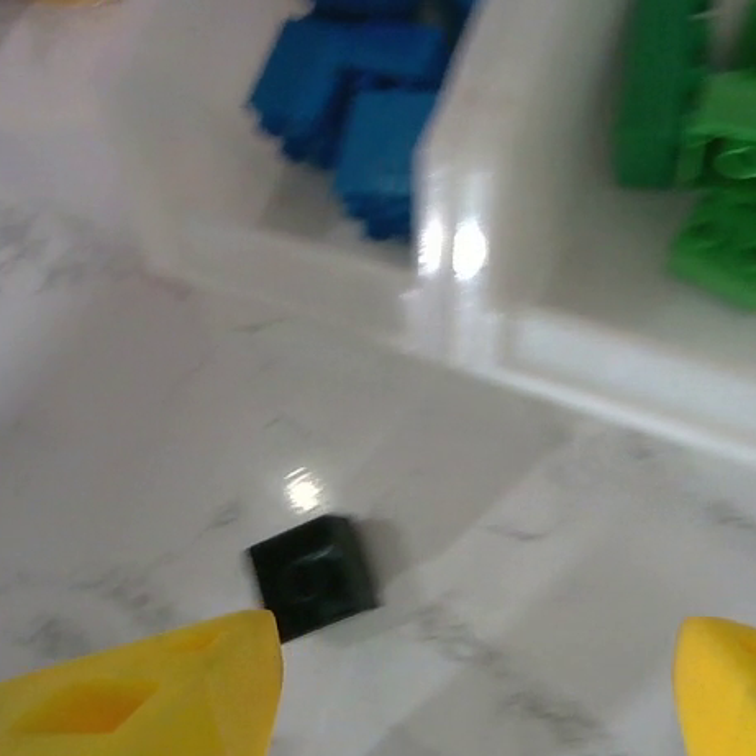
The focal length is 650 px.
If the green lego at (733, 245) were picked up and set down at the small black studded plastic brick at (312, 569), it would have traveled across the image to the left.
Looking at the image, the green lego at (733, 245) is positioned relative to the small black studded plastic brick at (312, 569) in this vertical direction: up.
